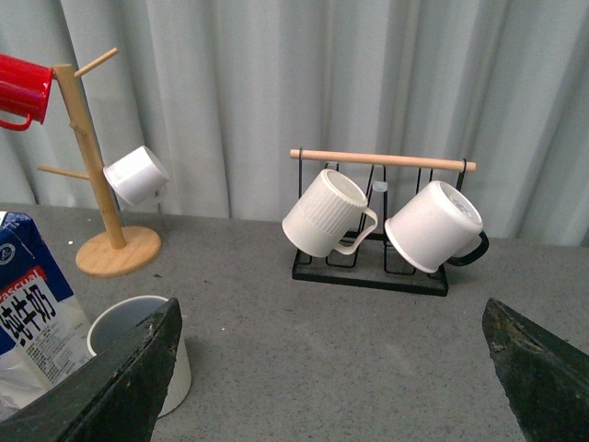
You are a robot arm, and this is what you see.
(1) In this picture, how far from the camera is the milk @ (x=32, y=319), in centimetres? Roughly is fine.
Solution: That's 30 centimetres.
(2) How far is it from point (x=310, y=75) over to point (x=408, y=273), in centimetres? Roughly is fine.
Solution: roughly 33 centimetres
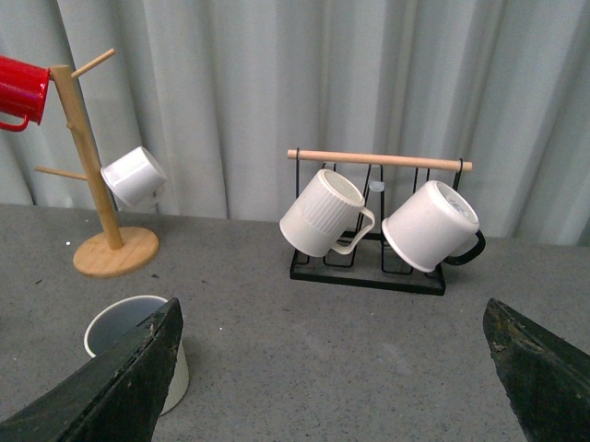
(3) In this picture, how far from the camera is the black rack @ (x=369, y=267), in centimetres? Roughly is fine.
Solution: That's 57 centimetres.
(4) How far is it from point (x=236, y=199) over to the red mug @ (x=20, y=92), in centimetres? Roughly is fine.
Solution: roughly 36 centimetres
